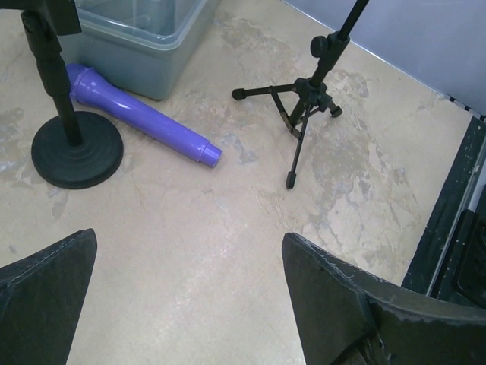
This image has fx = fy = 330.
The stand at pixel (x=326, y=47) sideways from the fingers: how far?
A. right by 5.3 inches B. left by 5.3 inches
A
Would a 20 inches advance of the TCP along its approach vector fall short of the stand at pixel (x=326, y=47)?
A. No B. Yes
A
